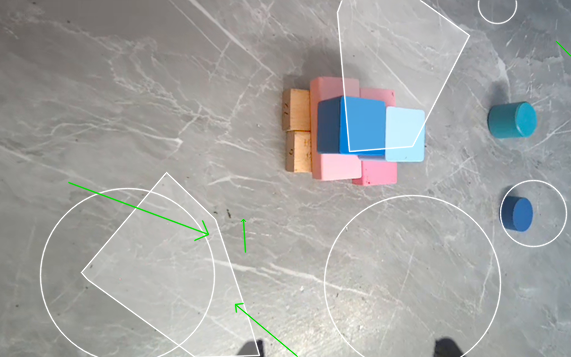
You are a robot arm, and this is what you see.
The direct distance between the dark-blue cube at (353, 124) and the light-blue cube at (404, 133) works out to 3.6 cm.
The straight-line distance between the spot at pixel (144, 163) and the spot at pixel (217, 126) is 4.4 cm.
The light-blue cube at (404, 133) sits 21.3 cm from the camera.
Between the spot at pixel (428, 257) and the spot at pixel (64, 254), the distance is 24.3 cm.
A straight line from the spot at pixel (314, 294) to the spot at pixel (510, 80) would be 26.4 cm long.
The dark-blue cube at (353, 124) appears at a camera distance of 20.0 cm.
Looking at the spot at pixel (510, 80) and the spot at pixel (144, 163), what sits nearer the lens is the spot at pixel (144, 163).
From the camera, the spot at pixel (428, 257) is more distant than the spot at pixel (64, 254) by 8.5 cm.
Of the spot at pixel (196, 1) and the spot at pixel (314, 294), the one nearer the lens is the spot at pixel (196, 1).
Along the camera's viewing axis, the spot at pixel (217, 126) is 23.6 cm out.
